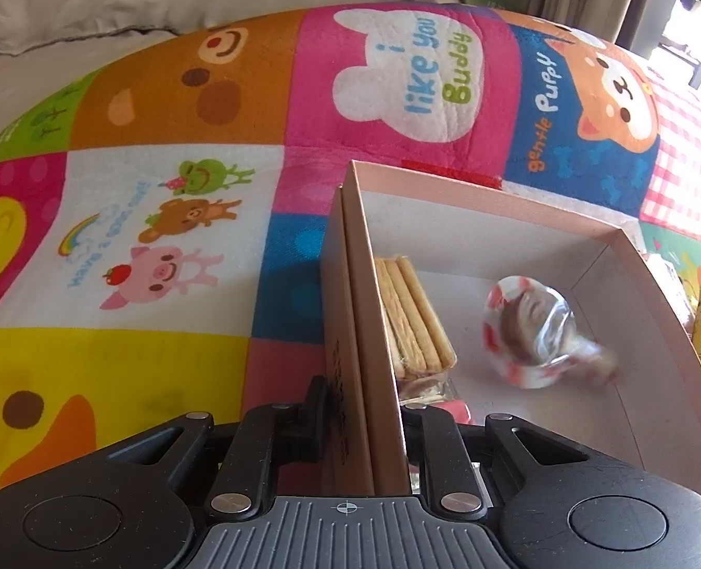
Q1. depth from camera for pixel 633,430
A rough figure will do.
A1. 18 centimeters

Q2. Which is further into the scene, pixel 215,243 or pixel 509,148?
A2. pixel 509,148

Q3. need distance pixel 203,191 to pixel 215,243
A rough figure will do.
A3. 7 centimeters

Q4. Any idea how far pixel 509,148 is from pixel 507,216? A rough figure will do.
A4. 15 centimeters

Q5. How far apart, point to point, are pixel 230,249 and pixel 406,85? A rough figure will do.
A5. 20 centimeters

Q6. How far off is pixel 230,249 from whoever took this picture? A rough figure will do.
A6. 21 centimeters

